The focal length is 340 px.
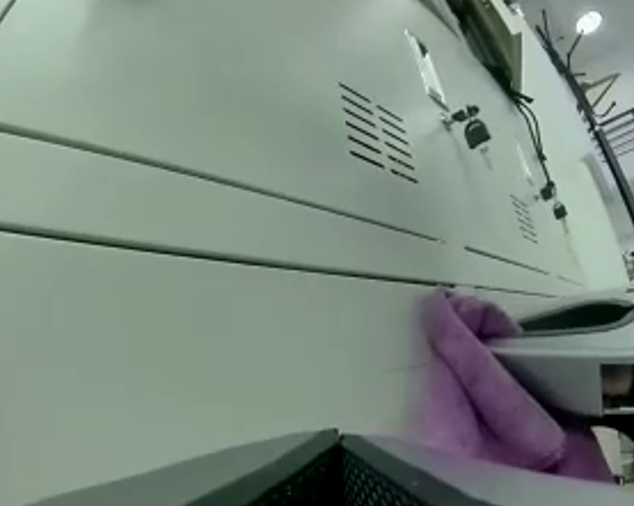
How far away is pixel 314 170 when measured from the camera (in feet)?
0.555

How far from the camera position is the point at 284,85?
0.176m

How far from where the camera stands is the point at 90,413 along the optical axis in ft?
0.266

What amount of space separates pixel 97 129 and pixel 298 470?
123 millimetres

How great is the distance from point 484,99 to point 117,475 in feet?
1.960

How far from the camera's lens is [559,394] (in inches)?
4.98

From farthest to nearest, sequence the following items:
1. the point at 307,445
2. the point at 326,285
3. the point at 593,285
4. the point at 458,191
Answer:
the point at 593,285, the point at 458,191, the point at 326,285, the point at 307,445

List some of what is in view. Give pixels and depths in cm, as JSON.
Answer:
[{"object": "cloth", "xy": [488, 399], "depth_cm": 14.8}]

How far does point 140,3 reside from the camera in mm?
132

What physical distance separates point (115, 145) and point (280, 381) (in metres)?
0.101

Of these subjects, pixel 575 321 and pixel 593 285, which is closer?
pixel 575 321

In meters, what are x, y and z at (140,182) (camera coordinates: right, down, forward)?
(-0.060, -0.024, 0.112)

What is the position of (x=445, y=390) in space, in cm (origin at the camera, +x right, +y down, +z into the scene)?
(6.6, 7.2, 16.5)

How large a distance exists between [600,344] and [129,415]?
17.4 cm

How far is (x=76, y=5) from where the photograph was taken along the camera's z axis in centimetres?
11.1

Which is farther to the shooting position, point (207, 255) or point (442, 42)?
point (442, 42)

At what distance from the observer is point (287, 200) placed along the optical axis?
0.151 meters

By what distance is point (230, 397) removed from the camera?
107mm
